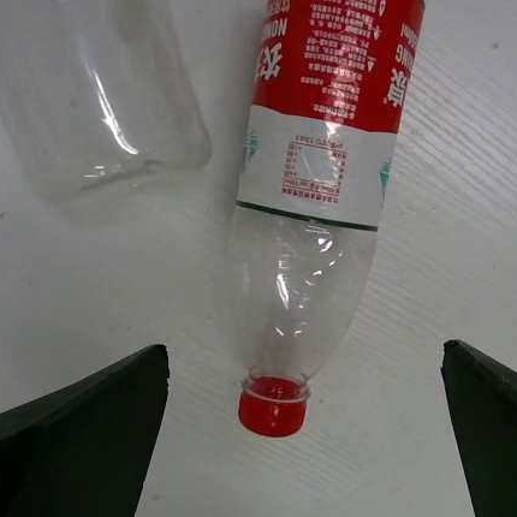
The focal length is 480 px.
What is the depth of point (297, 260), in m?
0.192
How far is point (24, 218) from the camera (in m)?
0.227
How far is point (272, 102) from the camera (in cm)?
17.6
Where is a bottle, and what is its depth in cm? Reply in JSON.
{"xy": [334, 65], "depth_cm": 16.9}
